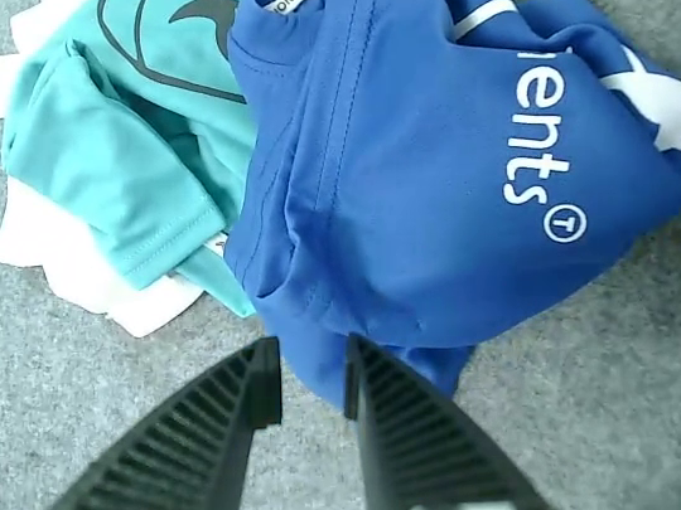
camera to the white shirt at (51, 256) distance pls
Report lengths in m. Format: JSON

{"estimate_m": 0.28}

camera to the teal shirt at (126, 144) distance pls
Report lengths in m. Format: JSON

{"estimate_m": 0.25}

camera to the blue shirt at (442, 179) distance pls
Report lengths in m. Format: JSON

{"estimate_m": 0.19}

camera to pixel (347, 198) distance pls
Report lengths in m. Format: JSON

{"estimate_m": 0.21}

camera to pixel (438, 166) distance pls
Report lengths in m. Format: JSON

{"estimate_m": 0.19}

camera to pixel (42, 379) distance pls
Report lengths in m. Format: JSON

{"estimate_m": 0.32}

